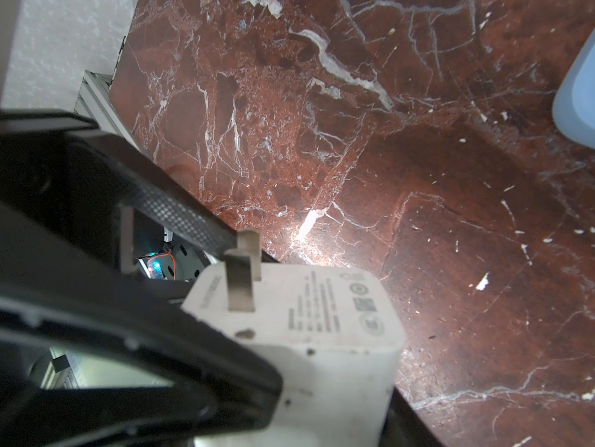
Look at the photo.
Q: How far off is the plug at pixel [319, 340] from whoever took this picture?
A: 56mm
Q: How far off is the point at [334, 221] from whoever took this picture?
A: 238mm
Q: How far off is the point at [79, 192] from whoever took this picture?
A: 78mm
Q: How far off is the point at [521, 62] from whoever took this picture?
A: 174mm
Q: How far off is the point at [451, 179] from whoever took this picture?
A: 195mm
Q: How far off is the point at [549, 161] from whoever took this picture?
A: 172mm
